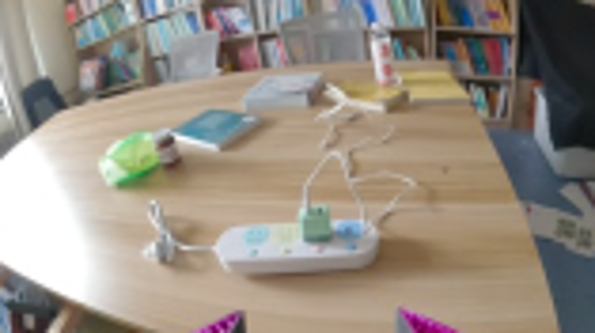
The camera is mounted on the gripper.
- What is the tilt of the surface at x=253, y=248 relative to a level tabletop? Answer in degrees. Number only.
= 1
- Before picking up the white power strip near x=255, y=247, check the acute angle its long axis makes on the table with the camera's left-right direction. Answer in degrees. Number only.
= 3
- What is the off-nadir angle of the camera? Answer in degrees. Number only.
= 59
